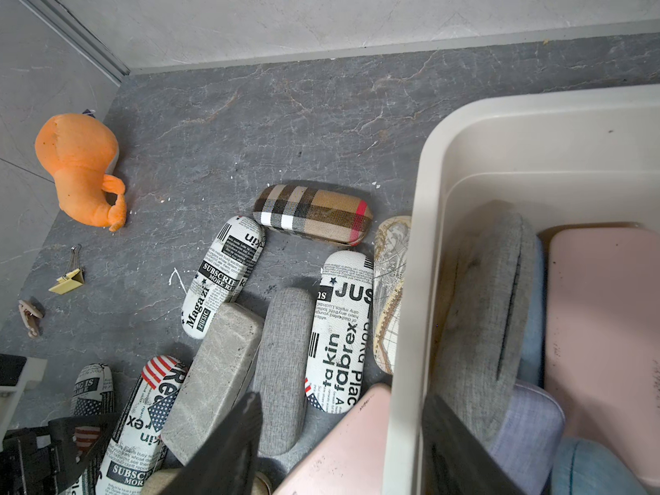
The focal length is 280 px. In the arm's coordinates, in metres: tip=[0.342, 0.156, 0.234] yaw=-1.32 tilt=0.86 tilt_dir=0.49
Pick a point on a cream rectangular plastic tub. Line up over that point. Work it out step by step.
Cream rectangular plastic tub: at (644, 155)
Spot straight below the gripper: (400, 375)
Gap right in the image ≈ 0.161 m
Gap up in the image ≈ 0.121 m
Image right, in the arm's axes = (cos(yaw), sin(yaw)) = (cos(-1.32), sin(-1.32)) = (0.248, -0.969)
Image up, in the arm's axes = (-sin(yaw), cos(yaw)) = (0.969, 0.248)
Move = gap right · image right + gap up · image up = 0.161 · (0.248, -0.969) + 0.121 · (0.969, 0.248) = (0.157, -0.126) m
New position = tip + move = (0.342, 0.156) + (0.157, -0.126) = (0.499, 0.030) m
Distance to move = √(0.157² + (-0.126)²) = 0.201 m
Lined up already (within 0.02 m)? 0.201 ≥ 0.02, so no
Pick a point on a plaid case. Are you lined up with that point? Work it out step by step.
Plaid case: at (308, 212)
Spot straight below the gripper: (400, 375)
Gap right in the image ≈ -0.097 m
Gap up in the image ≈ 0.172 m
Image right, in the arm's axes = (cos(yaw), sin(yaw)) = (cos(-1.32), sin(-1.32)) = (0.248, -0.969)
Image up, in the arm's axes = (-sin(yaw), cos(yaw)) = (0.969, 0.248)
Move = gap right · image right + gap up · image up = -0.097 · (0.248, -0.969) + 0.172 · (0.969, 0.248) = (0.143, 0.137) m
New position = tip + move = (0.342, 0.156) + (0.143, 0.137) = (0.485, 0.293) m
Distance to move = √(0.143² + 0.137²) = 0.198 m
Lined up (within 0.02 m)? 0.198 ≥ 0.02, so no
